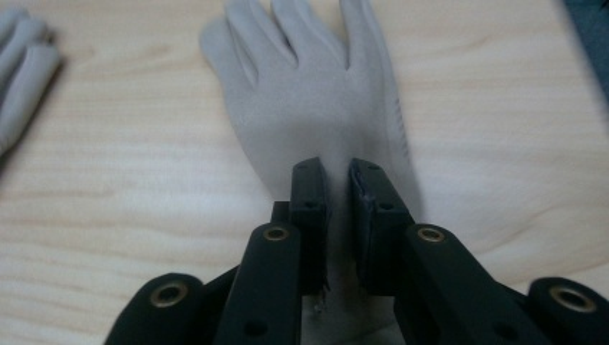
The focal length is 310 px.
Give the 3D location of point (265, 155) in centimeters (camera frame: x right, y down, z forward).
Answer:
(-1.7, -0.7, 13.3)

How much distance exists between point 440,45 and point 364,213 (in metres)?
0.14

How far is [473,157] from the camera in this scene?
140 mm

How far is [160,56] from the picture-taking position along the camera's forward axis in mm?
187

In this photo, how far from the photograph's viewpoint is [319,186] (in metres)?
0.09

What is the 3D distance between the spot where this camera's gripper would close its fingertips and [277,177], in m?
0.02

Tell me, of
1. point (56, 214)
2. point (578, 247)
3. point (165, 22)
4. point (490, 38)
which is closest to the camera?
point (578, 247)

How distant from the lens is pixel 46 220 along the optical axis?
0.14 meters

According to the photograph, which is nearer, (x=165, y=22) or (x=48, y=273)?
(x=48, y=273)

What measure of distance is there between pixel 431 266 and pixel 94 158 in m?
0.17

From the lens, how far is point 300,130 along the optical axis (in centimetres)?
13.0

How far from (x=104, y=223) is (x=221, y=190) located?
5.5 centimetres

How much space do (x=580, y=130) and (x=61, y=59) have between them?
28.6cm

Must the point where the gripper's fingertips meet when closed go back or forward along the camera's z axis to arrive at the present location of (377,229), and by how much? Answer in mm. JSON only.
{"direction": "back", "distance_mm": 36}

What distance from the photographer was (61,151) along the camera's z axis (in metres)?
0.16

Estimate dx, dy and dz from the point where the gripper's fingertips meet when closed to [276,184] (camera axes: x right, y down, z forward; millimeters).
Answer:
(-20, -1, 14)

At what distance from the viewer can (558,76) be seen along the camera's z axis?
155 mm

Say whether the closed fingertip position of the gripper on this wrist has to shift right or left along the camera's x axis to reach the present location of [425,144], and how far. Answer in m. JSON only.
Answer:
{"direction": "right", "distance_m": 0.048}

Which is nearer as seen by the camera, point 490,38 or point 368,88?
point 368,88

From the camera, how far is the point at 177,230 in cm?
13.7

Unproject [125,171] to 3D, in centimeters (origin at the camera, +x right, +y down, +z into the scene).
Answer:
(-8.8, 0.0, 15.3)

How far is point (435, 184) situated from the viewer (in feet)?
0.45

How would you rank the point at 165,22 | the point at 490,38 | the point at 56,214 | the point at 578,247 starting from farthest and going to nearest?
the point at 165,22 > the point at 490,38 > the point at 56,214 > the point at 578,247

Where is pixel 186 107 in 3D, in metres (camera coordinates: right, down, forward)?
(-0.064, -0.035, 0.168)

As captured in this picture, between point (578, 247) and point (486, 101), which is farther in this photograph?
point (486, 101)

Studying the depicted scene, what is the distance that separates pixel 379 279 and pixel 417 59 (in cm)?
13.3

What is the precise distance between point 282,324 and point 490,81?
0.16m
